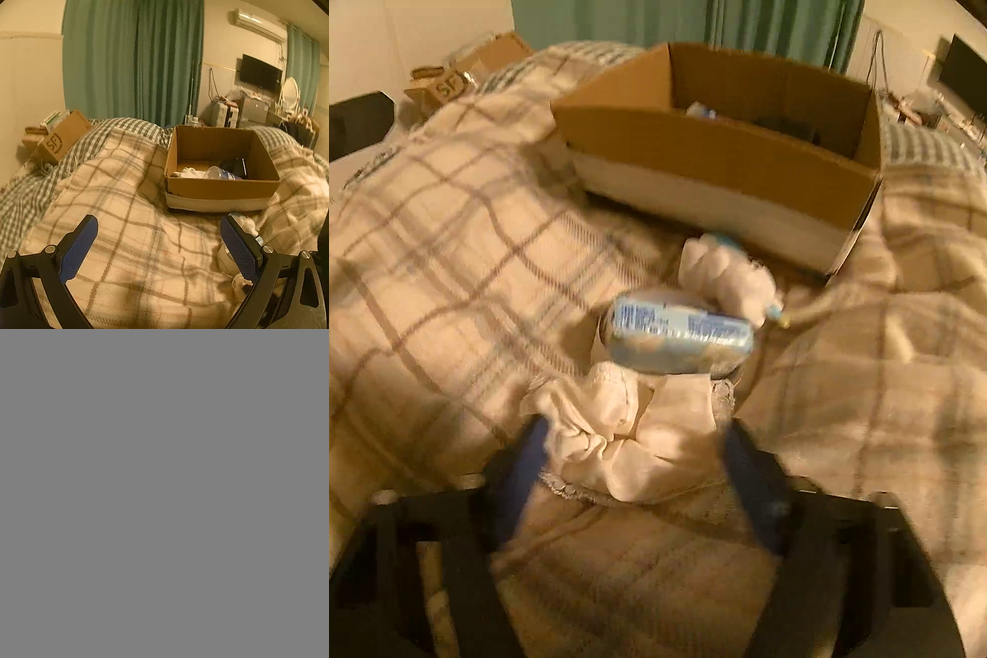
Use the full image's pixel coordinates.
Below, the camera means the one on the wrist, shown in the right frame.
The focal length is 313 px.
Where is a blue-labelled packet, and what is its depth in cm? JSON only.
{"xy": [679, 332], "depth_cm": 14.5}
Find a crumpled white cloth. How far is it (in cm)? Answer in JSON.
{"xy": [637, 430], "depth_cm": 12.2}
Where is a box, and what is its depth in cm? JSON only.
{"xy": [716, 147], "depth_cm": 14.6}
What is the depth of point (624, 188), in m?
0.21
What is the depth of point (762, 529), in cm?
6.9
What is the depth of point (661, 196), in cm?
20.1
